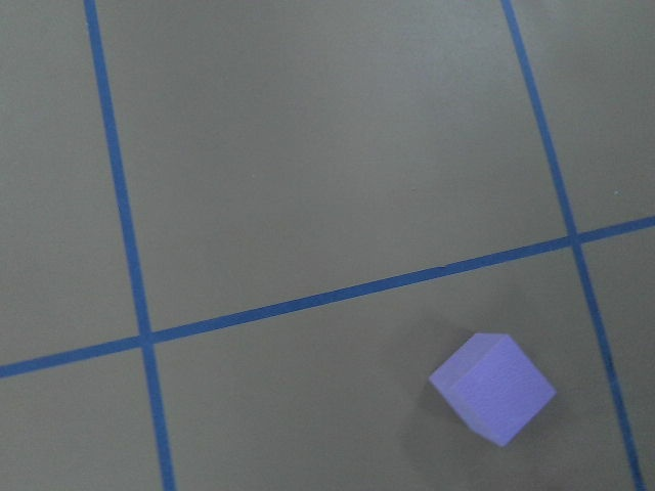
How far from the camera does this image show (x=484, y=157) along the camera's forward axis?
0.461 m

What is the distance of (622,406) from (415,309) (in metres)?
0.225

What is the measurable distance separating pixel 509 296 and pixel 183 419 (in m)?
0.310

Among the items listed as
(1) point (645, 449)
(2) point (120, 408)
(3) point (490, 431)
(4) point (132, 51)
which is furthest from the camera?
(1) point (645, 449)

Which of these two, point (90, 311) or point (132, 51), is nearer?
point (90, 311)

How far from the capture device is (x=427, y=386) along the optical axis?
0.424 m

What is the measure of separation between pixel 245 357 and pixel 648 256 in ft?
1.339

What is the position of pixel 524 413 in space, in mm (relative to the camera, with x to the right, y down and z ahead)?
(149, 126, 358)

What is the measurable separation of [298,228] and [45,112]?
23.7 cm

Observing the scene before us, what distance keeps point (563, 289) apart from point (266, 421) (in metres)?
0.303

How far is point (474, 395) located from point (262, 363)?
0.173 meters

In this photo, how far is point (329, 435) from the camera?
0.406 metres

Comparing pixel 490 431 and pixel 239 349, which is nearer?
pixel 490 431

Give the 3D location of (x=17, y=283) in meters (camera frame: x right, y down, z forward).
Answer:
(-0.251, 0.029, 0.383)

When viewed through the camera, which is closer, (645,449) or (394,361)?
(394,361)

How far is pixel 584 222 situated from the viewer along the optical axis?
469mm

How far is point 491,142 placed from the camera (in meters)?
0.464

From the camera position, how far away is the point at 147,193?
40.8 centimetres

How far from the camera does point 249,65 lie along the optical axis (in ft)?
1.430

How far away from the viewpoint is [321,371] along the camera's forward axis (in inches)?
16.20

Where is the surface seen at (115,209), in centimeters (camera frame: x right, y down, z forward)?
(-18.0, -3.3, 40.2)

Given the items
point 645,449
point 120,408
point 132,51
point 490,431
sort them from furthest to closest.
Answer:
1. point 645,449
2. point 132,51
3. point 120,408
4. point 490,431

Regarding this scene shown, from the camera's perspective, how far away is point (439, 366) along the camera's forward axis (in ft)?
1.406
